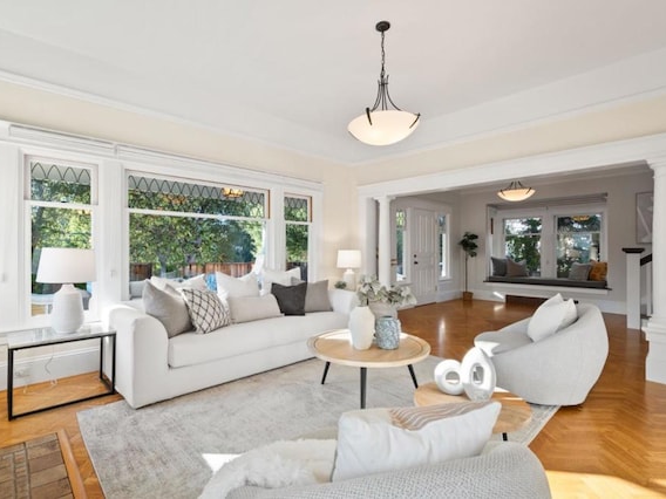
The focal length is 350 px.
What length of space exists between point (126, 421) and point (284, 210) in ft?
10.8

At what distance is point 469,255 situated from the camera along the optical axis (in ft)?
28.0

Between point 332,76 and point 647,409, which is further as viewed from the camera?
point 332,76

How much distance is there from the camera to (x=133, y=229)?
3.68 meters

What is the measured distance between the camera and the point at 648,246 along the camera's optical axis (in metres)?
6.31

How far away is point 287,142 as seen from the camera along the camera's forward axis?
16.4 ft

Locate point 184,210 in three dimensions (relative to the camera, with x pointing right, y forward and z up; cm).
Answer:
(-176, 409, 47)

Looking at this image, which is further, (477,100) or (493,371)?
(477,100)

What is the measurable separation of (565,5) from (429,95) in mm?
1622

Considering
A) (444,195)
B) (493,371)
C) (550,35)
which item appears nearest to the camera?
(493,371)

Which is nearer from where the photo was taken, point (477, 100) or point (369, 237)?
point (477, 100)

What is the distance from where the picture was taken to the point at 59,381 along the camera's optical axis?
10.3 feet

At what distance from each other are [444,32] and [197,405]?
3600mm

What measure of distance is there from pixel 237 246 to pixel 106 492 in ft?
10.3

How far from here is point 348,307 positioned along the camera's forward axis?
4261mm

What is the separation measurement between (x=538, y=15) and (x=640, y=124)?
1683 millimetres

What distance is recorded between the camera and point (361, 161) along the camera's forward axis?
5926 millimetres

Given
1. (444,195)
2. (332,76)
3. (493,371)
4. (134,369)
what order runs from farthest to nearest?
(444,195) → (332,76) → (134,369) → (493,371)

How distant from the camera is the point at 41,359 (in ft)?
10.1

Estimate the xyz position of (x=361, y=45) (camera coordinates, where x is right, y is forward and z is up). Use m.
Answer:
(0.25, 3.07, 1.80)

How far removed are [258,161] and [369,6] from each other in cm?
257

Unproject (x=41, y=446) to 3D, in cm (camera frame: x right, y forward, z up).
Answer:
(-180, 211, -122)

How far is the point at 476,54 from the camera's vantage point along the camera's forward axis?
129 inches
